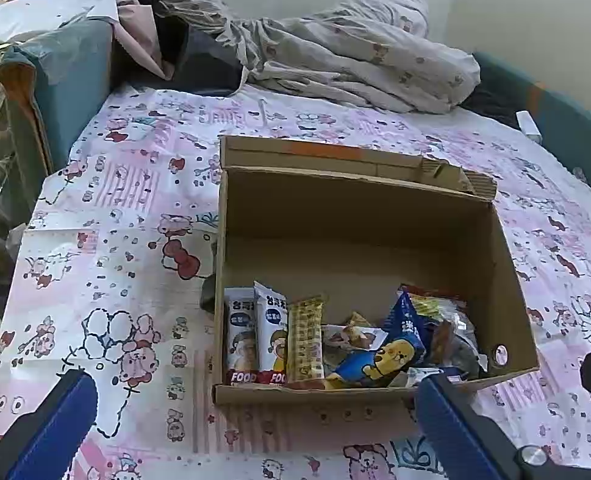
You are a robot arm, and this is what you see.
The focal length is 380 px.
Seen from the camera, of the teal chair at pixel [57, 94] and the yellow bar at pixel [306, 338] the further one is the teal chair.
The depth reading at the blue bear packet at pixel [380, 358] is 11.0 inches.
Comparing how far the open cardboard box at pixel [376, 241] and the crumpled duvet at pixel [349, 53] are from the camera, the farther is the crumpled duvet.
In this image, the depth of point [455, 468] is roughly 3.1 inches.
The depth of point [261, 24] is 46.4 inches.
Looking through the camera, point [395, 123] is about 36.6 inches away.
